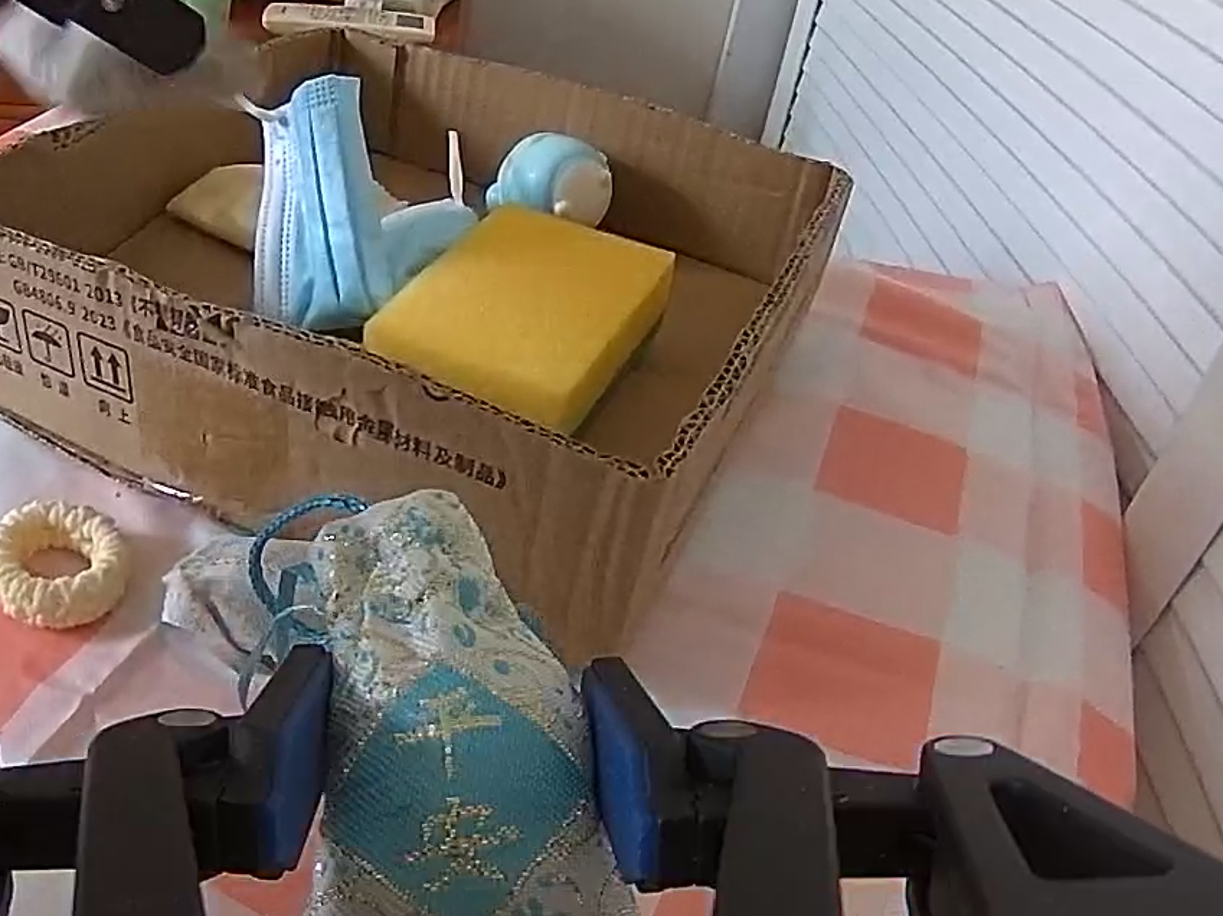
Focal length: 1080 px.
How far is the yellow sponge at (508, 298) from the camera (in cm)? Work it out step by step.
Real span ≈ 7.2 cm
Edge pixels: (430, 266), (634, 350)
Span in the image = √((634 - 430)² + (350 - 266)²) = 221 px
Distance from the camera = focal length · real span / span in the image = 1080 · 7.2 / 221 = 35.2 cm
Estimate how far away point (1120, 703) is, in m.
0.291
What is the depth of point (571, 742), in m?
0.124
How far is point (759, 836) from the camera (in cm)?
8.1
